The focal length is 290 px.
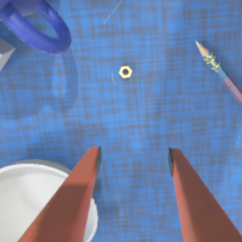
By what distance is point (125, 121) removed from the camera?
27.3cm

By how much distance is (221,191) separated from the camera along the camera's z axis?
30.3 centimetres

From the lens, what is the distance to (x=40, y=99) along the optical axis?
0.876 ft

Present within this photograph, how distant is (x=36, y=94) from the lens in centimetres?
26.5

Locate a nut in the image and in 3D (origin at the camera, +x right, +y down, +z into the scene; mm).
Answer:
[122,74], at (2, -41, 248)

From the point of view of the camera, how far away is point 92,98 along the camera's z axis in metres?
0.265

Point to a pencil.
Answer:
[231, 86]

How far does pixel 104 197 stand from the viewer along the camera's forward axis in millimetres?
312

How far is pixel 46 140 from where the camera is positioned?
0.285 m

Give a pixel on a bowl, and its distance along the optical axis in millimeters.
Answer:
(20, 201), 311 millimeters

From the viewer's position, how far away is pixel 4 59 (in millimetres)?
239
